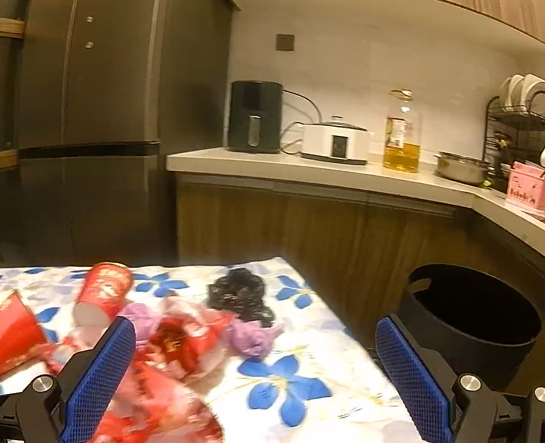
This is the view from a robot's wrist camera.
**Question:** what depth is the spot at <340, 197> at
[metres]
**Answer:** 0.89 m

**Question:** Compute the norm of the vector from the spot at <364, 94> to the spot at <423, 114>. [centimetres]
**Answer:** 31 cm

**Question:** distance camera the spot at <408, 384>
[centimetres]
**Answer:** 8 cm

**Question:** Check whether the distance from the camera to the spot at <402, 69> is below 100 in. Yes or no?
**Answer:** yes

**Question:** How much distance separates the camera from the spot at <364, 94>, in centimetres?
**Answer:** 129 cm

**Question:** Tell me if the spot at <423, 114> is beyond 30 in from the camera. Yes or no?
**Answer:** yes

